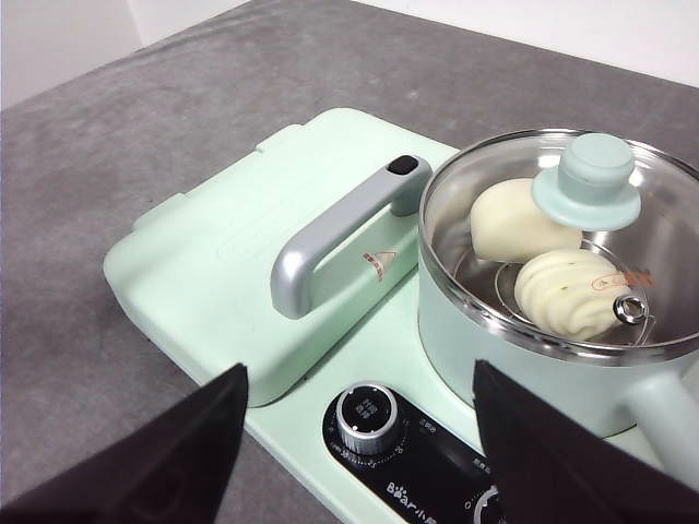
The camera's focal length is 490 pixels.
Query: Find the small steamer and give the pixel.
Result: (546, 340)
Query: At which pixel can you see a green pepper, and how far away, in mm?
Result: Can't see any green pepper
